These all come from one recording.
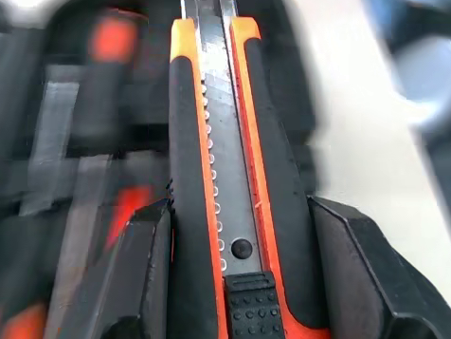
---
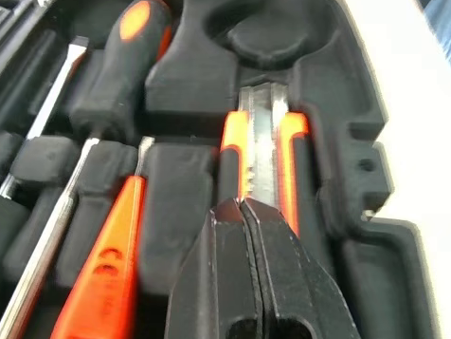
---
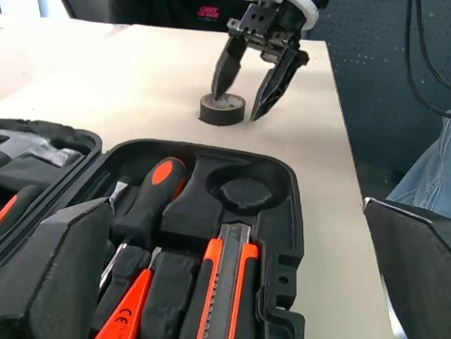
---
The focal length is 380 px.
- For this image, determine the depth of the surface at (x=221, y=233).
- Estimated at 225 mm.
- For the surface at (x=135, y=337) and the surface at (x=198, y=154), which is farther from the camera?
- I'd go with the surface at (x=198, y=154).
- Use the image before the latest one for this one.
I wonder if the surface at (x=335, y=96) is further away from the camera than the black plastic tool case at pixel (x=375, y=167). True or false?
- true
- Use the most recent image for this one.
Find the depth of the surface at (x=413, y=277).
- The surface at (x=413, y=277) sits about 79 mm away.
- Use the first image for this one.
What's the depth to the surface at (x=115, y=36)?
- Its depth is about 200 mm.
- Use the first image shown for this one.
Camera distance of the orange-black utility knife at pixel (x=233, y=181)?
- Close to 97 mm.
